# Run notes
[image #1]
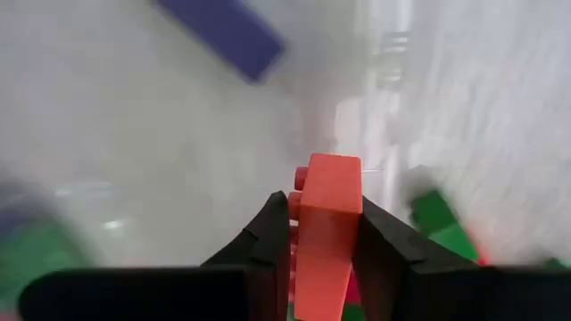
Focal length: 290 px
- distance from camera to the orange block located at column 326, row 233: 0.090 meters.
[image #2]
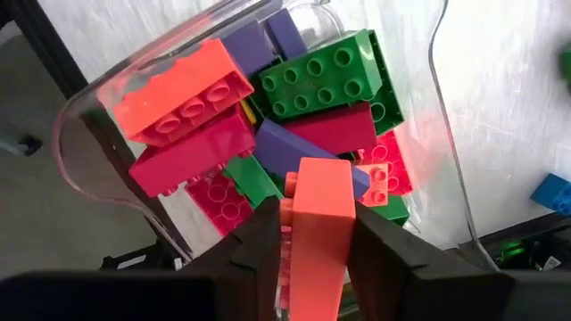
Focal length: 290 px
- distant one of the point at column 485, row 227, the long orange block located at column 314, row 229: The point at column 485, row 227.
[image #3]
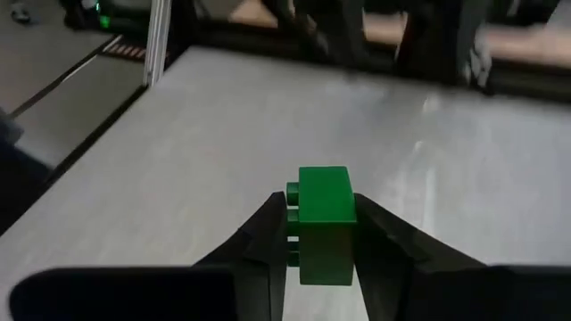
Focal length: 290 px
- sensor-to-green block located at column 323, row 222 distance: 0.089 meters.
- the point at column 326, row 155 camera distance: 0.327 meters.
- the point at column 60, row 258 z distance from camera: 0.272 meters.
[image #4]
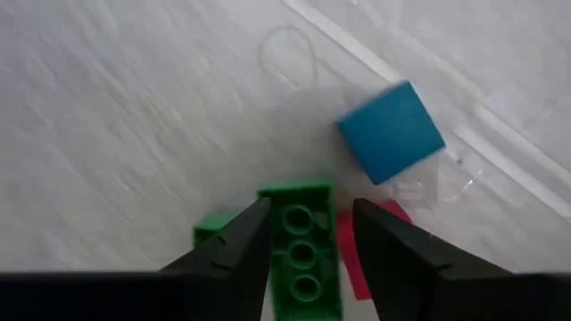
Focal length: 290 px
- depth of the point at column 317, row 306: 0.131 meters.
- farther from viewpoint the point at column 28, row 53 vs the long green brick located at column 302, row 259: The point at column 28, row 53.
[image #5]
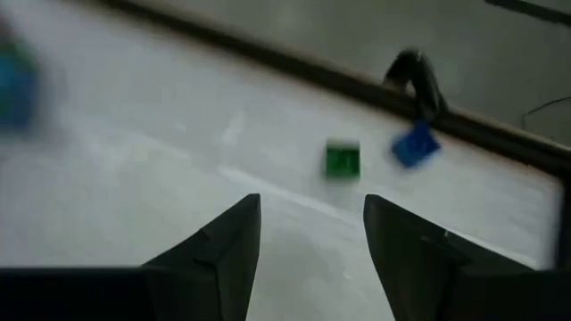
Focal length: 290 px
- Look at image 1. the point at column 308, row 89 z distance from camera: 0.156 meters.
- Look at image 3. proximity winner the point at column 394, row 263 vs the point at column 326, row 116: The point at column 394, row 263.
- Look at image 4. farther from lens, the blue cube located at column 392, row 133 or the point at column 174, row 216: The point at column 174, row 216.
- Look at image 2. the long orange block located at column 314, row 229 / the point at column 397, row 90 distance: 0.183 meters.
